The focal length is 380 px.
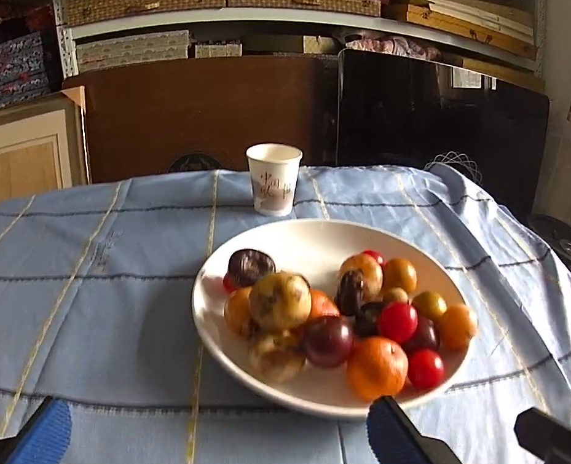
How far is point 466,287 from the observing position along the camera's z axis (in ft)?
1.352

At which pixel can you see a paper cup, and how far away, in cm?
(273,188), 49.5 cm

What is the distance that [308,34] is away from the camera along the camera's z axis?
1.289 m

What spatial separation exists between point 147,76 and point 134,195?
2.626 ft

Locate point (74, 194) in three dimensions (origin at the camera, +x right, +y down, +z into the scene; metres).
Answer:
(-0.346, -0.074, 0.562)

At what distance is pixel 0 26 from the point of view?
1034mm

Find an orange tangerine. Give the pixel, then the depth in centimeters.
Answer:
(376, 369), 24.7 centimeters

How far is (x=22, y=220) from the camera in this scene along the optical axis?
485 mm

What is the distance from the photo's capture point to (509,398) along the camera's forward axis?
27.8 cm

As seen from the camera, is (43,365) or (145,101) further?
(145,101)

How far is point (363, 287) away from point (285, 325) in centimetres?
10.9

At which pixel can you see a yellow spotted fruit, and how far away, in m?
(279, 298), 0.263 m

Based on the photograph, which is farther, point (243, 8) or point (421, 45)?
point (421, 45)

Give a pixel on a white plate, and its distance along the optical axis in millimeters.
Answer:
(322, 237), 435 millimeters

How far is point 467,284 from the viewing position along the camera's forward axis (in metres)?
0.419

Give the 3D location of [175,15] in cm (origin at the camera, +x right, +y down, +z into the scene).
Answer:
(-32.3, -73.9, 108.0)

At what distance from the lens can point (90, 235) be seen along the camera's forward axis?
1.504ft

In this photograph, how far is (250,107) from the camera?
49.41 inches

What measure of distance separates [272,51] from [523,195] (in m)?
1.185

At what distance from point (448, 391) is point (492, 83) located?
1.370 metres
